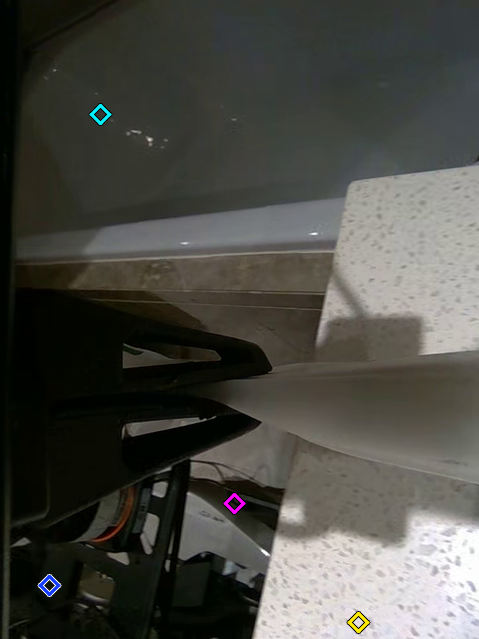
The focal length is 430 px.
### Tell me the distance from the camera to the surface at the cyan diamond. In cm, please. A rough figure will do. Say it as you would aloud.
one hundred nineteen centimetres

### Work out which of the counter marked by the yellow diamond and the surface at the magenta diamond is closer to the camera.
the counter marked by the yellow diamond

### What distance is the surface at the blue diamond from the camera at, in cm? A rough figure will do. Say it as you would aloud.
forty centimetres

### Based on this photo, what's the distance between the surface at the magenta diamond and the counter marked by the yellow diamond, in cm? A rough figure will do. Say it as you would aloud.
eighty-five centimetres

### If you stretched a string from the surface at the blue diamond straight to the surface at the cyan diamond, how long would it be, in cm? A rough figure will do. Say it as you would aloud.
one hundred fifteen centimetres

